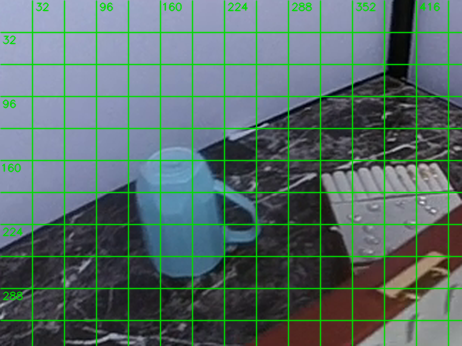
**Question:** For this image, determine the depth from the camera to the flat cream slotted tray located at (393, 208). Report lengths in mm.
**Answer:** About 529 millimeters.

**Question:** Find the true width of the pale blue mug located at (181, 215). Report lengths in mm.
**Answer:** About 96 millimeters.

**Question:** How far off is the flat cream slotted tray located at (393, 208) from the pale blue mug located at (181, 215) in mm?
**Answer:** About 226 millimeters.

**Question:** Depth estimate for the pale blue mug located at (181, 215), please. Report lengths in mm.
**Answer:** About 447 millimeters.

